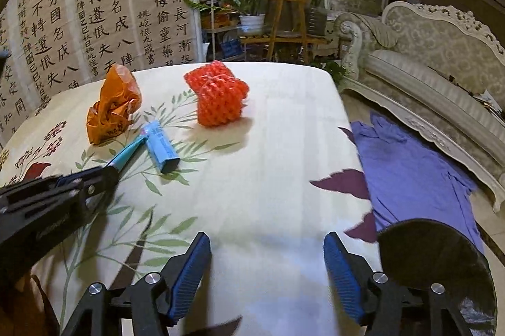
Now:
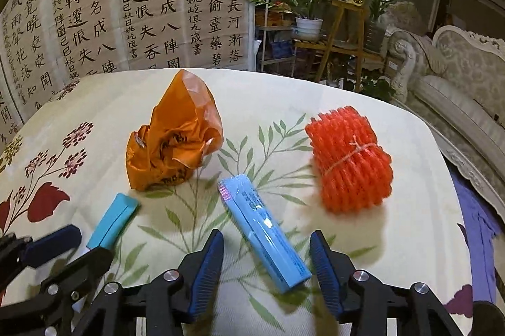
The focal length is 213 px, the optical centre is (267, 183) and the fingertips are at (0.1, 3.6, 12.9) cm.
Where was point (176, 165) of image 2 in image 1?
[115, 120]
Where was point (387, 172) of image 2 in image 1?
[234, 89]
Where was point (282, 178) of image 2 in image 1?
[180, 118]
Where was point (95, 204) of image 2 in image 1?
[68, 161]
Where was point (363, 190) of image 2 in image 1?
[215, 103]
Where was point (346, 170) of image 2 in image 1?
[204, 93]
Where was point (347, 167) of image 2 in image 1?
[204, 91]
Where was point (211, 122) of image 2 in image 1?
[134, 91]
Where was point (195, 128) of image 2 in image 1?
[122, 94]
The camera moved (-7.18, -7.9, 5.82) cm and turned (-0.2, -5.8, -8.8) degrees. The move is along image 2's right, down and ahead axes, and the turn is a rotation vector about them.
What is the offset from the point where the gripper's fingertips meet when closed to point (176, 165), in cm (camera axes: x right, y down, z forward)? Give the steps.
In image 1: (115, 120)
Lens distortion: too large to triangulate
Estimated depth ≈ 13.7 cm
Right of the camera ≈ -6.3 cm
Down from the camera ≈ -1.2 cm
From the fingertips = (right, down, depth) − fingertips = (-6.3, -1.2, 13.7) − (0.1, 3.6, 12.9) = (-6.4, -4.8, 0.8) cm
Between the fingers? no
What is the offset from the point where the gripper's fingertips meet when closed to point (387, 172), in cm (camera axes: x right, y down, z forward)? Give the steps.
In image 1: (234, 89)
Lens distortion: too large to triangulate
Estimated depth ≈ 11.4 cm
Right of the camera ≈ 7.3 cm
Down from the camera ≈ -0.6 cm
From the fingertips = (right, down, depth) − fingertips = (7.3, -0.6, 11.4) − (0.1, 3.6, 12.9) = (7.2, -4.2, -1.5) cm
Between the fingers? no
